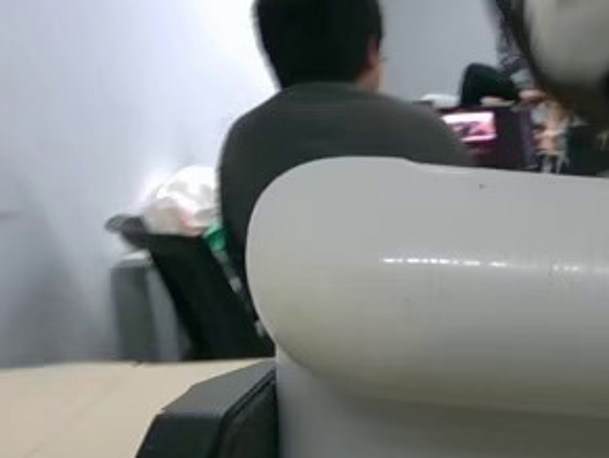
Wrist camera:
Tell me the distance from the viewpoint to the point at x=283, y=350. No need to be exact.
8 cm

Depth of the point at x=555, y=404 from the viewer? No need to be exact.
8 cm

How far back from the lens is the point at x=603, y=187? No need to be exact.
8 cm

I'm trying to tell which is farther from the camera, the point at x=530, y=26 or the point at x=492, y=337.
the point at x=530, y=26

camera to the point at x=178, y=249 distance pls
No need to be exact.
103 cm

